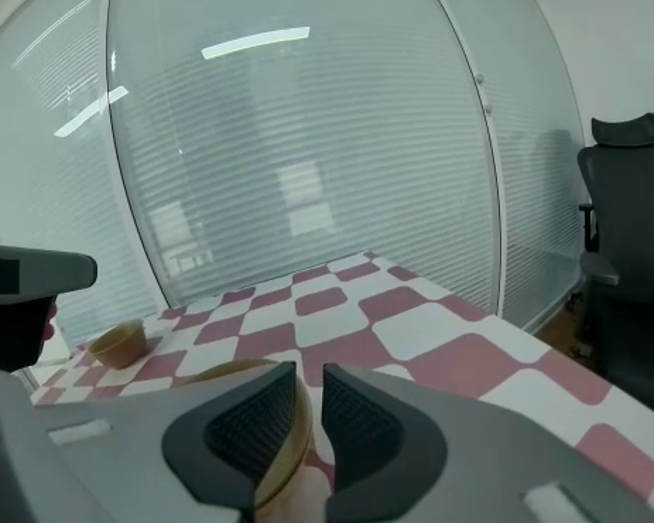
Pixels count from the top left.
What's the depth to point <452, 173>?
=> 54.5 centimetres
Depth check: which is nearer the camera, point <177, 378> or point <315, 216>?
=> point <177, 378>
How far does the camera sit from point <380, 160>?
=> 49.7 centimetres
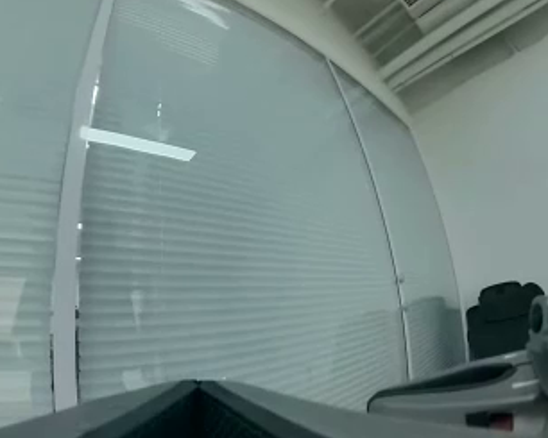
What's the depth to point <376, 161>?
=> 125.5 centimetres
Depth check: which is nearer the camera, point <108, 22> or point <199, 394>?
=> point <199, 394>
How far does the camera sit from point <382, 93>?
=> 186.2 centimetres
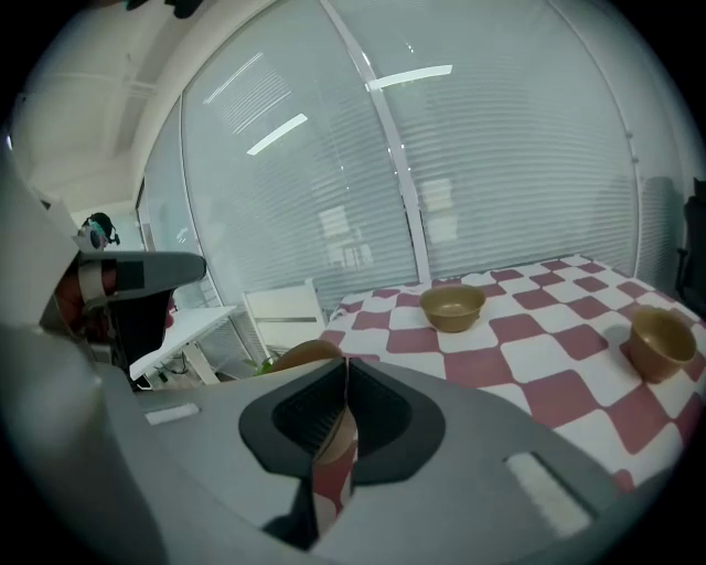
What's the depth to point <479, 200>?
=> 35.8 centimetres
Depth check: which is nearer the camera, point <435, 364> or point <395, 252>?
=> point <435, 364>
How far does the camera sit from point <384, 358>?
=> 23.5 centimetres
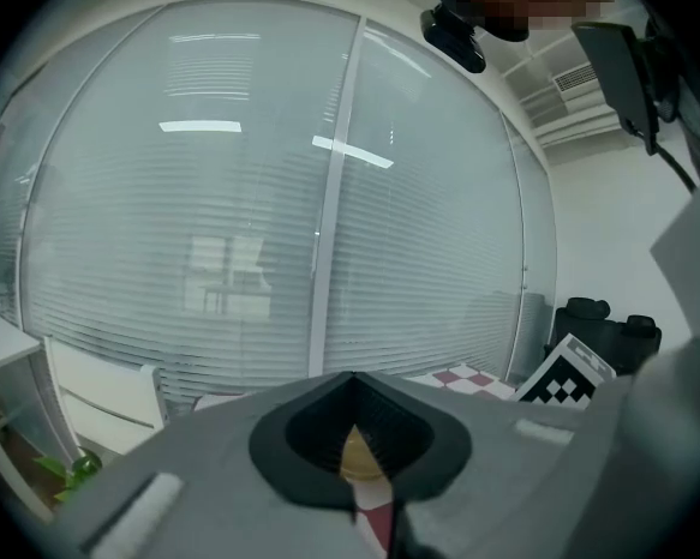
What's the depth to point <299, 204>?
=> 37.1 centimetres
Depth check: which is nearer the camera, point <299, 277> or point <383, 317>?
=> point <299, 277>
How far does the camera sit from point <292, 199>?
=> 36.5 centimetres
